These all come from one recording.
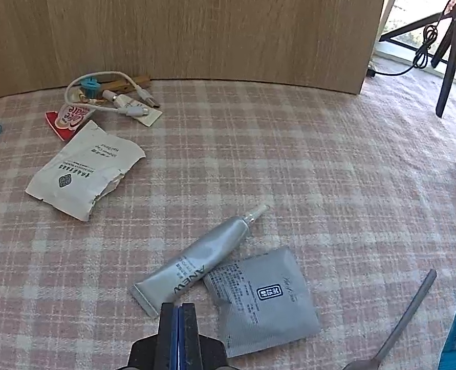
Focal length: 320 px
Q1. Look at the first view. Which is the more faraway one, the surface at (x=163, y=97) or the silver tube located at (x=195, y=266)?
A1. surface at (x=163, y=97)

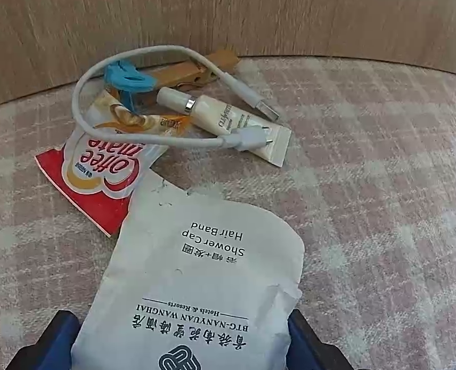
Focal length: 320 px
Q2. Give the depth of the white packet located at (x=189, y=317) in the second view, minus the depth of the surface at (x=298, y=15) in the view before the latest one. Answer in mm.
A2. -202

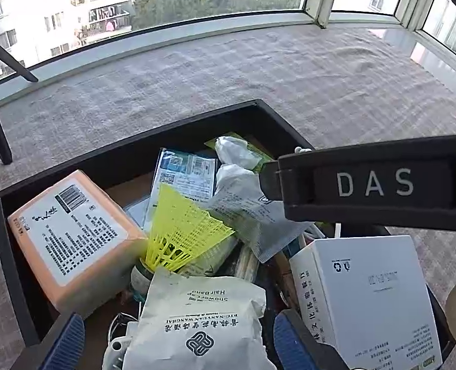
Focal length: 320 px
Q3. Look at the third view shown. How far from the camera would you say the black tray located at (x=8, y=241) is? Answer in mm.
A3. 207

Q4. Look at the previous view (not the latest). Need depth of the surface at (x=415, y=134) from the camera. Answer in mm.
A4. 185

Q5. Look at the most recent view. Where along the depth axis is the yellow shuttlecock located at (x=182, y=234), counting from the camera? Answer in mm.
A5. 211

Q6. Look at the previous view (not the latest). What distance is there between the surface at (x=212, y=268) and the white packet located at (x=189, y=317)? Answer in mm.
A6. 21

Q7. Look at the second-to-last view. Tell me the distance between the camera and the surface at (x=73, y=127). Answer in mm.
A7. 149

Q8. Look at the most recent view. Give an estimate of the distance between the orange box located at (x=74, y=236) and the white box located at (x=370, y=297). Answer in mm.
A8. 219

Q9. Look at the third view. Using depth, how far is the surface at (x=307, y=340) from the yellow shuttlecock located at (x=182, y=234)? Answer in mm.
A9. 138

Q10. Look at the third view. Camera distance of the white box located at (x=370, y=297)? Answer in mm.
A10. 194

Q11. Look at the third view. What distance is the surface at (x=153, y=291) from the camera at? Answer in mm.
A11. 183

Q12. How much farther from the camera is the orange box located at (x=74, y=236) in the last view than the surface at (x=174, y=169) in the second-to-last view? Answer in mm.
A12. 70

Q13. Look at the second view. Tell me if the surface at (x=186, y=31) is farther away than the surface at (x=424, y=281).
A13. yes

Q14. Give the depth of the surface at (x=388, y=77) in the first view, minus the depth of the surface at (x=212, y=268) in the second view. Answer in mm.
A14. 336

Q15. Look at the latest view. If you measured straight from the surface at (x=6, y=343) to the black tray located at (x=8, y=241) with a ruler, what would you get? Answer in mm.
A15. 91

